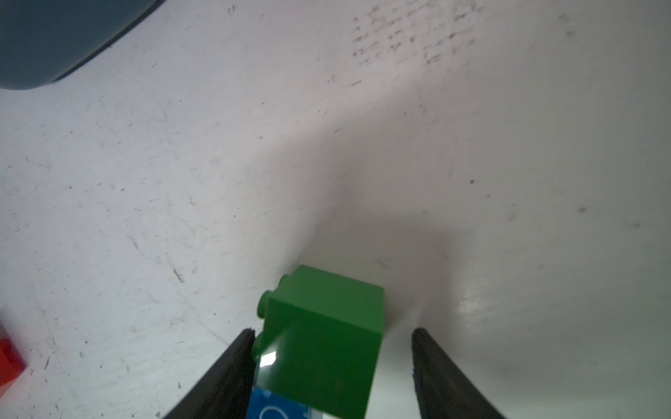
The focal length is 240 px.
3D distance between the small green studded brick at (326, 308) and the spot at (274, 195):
2.1 in
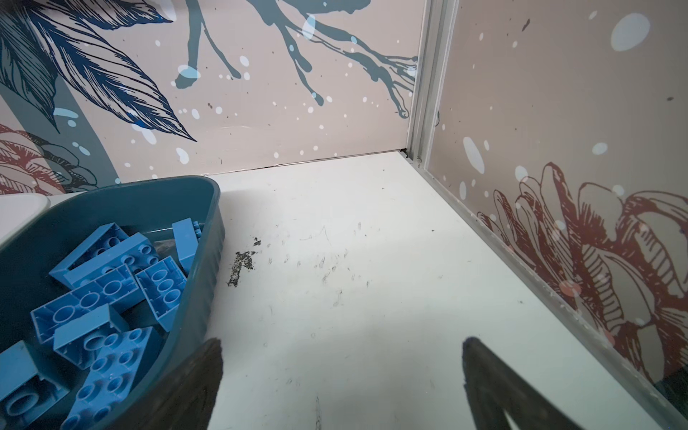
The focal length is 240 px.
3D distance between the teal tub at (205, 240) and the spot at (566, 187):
14.0 in
